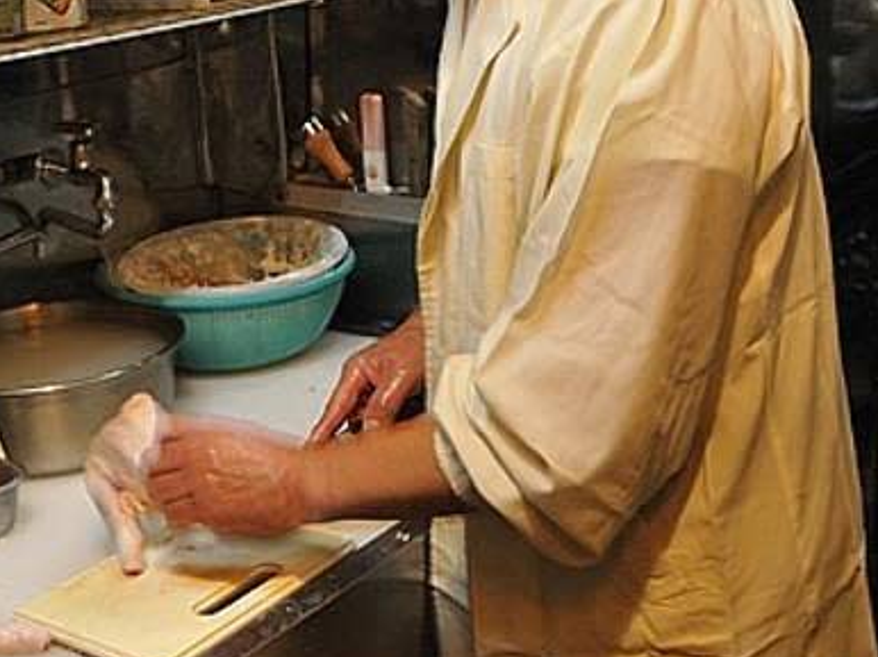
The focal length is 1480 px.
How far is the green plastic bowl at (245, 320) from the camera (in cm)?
170.2
